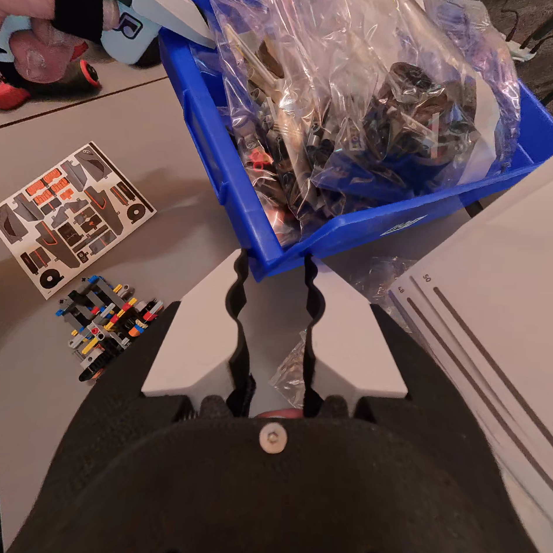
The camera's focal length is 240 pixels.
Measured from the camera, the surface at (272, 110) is 5.9 inches away.
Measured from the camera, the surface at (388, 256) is 11.0 inches away.
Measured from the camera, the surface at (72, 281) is 10.9 inches away.
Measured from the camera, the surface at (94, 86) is 13.3 inches away.
